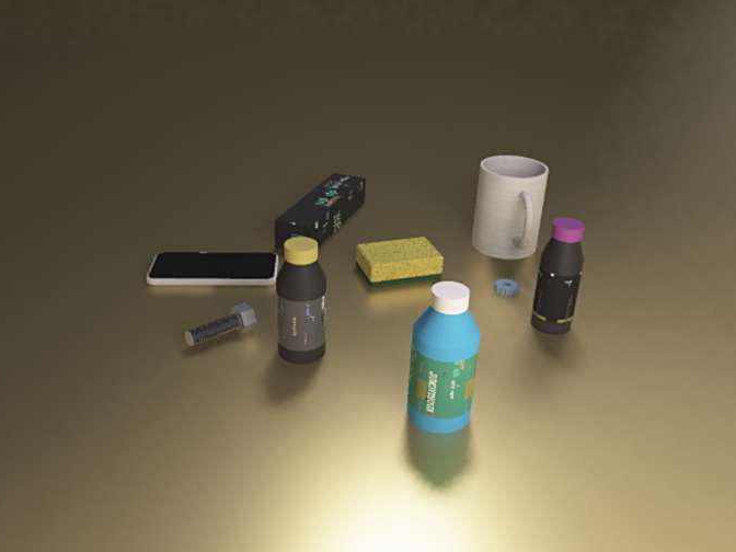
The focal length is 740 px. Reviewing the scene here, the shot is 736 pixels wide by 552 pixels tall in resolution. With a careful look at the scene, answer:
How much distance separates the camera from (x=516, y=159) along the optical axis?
0.930m

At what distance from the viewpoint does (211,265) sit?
0.852 m

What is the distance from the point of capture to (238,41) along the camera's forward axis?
2032mm

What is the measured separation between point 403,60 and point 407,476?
148.3 cm

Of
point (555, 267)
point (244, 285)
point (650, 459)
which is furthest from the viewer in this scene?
point (244, 285)

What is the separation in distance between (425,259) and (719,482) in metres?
0.380

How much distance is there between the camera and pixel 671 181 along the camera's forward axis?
1171 mm

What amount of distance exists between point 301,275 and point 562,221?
0.871 ft

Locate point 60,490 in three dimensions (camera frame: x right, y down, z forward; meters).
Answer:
(-0.230, 0.160, 0.548)

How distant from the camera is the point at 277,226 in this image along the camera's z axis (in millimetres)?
899

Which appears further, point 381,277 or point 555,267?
point 381,277

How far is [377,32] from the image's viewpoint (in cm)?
221.0

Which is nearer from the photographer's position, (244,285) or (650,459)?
(650,459)

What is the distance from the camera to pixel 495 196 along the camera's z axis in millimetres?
880

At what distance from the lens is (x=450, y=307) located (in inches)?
22.70

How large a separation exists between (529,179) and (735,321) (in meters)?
0.270

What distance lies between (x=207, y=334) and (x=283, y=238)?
223mm

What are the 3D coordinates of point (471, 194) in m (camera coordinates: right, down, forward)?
(0.153, -0.121, 1.094)

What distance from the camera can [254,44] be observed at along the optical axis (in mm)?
2000

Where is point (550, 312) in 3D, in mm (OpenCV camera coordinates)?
(185, 37, 751)

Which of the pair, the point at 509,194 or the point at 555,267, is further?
the point at 509,194

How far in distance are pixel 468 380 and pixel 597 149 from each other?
825 mm

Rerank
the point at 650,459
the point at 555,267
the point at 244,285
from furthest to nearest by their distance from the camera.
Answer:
the point at 244,285, the point at 555,267, the point at 650,459
